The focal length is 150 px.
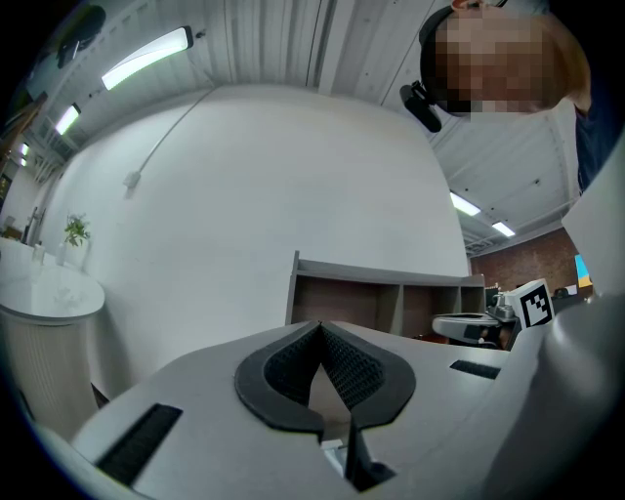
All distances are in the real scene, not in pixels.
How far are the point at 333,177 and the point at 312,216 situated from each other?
228mm

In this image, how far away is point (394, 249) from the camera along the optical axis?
1.860 feet

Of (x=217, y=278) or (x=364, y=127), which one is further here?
(x=364, y=127)

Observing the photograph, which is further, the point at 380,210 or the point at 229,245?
the point at 380,210

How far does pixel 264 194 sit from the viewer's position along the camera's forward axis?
53.9 cm

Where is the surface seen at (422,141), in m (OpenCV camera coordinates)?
(0.903, -0.925, 0.922)

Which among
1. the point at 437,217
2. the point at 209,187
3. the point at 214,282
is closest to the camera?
the point at 214,282

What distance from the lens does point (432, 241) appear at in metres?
0.62

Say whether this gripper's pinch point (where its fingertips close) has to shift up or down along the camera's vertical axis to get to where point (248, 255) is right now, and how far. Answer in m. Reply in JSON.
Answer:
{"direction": "up", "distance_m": 0.034}

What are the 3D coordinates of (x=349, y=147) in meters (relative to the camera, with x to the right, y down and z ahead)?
(0.179, -0.552, 0.697)

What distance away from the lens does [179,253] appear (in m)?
0.42

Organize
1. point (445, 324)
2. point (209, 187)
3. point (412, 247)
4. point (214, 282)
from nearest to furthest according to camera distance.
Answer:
1. point (445, 324)
2. point (214, 282)
3. point (209, 187)
4. point (412, 247)

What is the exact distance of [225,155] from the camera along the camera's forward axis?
564 millimetres

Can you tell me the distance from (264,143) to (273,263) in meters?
0.60

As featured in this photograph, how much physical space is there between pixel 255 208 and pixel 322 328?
0.52 metres

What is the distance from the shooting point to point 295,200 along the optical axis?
553 millimetres

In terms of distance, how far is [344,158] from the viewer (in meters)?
0.66

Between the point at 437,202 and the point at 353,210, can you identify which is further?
the point at 437,202

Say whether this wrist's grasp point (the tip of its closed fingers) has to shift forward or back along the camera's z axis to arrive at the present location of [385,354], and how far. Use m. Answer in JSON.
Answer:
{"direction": "back", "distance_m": 0.049}

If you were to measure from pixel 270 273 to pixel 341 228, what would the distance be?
0.30m

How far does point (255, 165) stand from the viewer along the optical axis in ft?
1.88

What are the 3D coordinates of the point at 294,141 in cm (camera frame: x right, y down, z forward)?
(-11.0, -55.5, 65.0)

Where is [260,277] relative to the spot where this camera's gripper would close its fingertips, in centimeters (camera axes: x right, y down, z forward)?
(-18.8, 3.8, 34.7)

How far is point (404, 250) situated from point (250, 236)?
0.61 meters

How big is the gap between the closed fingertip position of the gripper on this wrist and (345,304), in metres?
0.40

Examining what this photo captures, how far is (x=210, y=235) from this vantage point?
0.46 metres

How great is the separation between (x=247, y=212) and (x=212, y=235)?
6.05 inches
